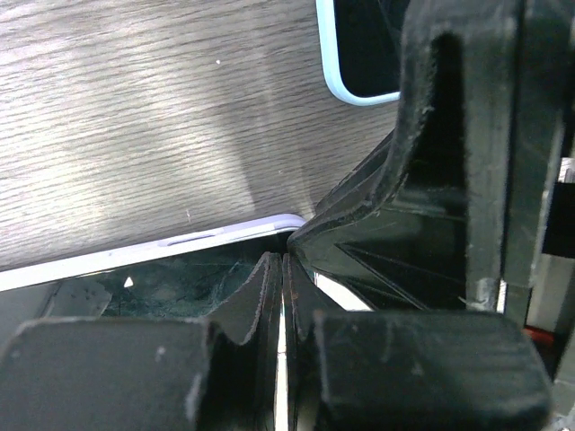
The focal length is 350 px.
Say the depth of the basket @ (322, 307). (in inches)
I can't find the basket in this picture.

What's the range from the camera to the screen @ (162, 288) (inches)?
6.3 inches

